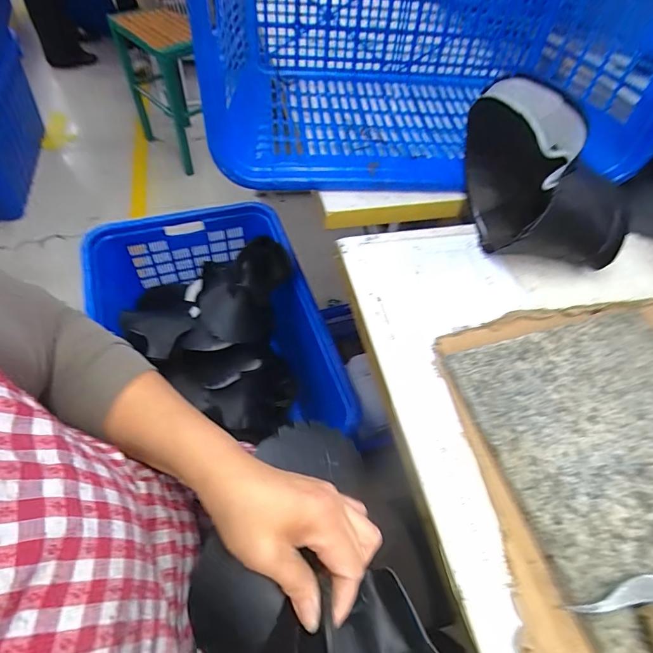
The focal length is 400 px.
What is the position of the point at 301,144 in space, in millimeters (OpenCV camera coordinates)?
(-45, -325, 705)

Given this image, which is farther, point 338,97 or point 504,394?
point 338,97

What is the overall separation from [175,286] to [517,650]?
118.8cm

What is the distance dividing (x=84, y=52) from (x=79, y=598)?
9.183 ft

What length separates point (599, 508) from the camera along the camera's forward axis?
39.1 cm

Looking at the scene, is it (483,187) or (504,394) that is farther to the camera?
(483,187)

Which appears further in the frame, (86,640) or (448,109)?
(448,109)

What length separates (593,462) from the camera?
41.7 centimetres

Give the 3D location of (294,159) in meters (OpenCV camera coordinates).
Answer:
(-0.054, -0.281, 0.666)

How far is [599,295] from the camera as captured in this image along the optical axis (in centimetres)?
58.3

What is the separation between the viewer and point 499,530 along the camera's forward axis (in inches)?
15.35

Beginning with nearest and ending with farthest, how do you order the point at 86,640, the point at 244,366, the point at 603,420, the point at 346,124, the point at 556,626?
the point at 86,640, the point at 556,626, the point at 603,420, the point at 346,124, the point at 244,366

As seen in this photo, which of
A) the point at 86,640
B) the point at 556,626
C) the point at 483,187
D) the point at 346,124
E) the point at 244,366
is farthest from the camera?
the point at 244,366

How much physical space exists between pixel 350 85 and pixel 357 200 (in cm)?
38.4

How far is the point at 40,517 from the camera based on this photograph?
175 mm

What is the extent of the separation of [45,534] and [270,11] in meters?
0.97

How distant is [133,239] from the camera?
1.08 metres

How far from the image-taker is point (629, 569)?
1.189ft

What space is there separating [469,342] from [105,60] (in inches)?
96.44

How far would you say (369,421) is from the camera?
1.04 meters

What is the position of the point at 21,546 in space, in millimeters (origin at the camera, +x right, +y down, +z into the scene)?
(-127, 92, 165)

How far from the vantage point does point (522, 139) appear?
0.53 metres

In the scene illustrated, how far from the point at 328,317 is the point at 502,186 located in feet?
2.12
